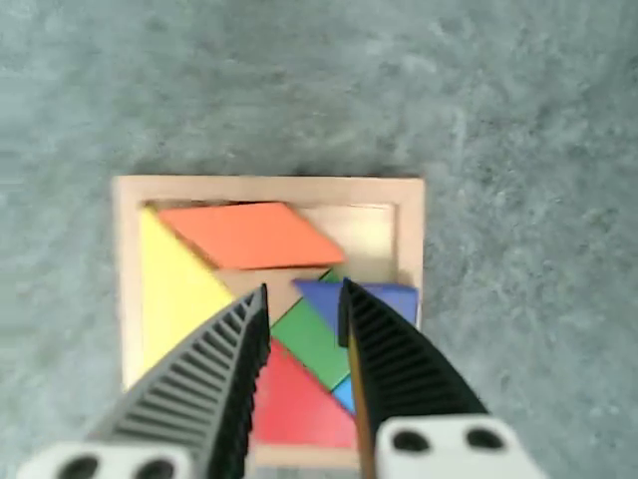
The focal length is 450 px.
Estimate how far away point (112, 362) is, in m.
0.199
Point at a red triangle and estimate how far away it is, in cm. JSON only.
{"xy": [294, 404], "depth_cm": 18.1}
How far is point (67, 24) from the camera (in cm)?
18.6
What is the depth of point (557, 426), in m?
0.193
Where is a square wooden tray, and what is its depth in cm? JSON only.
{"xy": [269, 186], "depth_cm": 18.1}
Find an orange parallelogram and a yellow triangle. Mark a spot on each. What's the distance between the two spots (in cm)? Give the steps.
Orange parallelogram: at (248, 235), depth: about 18.1 cm
Yellow triangle: at (174, 284), depth: about 18.3 cm
Gap in the image plane: about 3.6 cm
Depth gap = 18.3 - 18.1 = 0.2 cm
Straight-line distance = sqrt(gap in the image plane^2 + depth gap^2) = sqrt(3.6^2 + 0.2^2) = 3.6 cm
